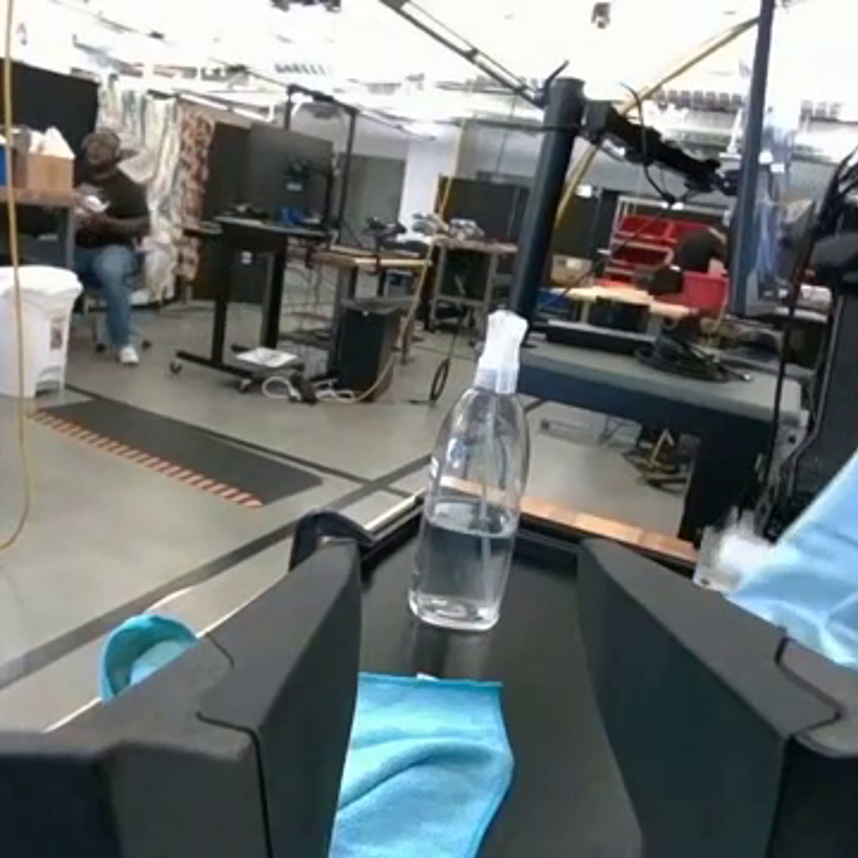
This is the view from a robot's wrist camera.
How wide do my fingers need to spread to hold the spray bottle at pixel (477, 468)? 8 cm
Depth estimate for the spray bottle at pixel (477, 468), please. 60 cm
How long is the spray bottle at pixel (477, 468) physically? 25 cm
I'd like the distance from the camera to the blue towel at pixel (430, 751). 45 cm
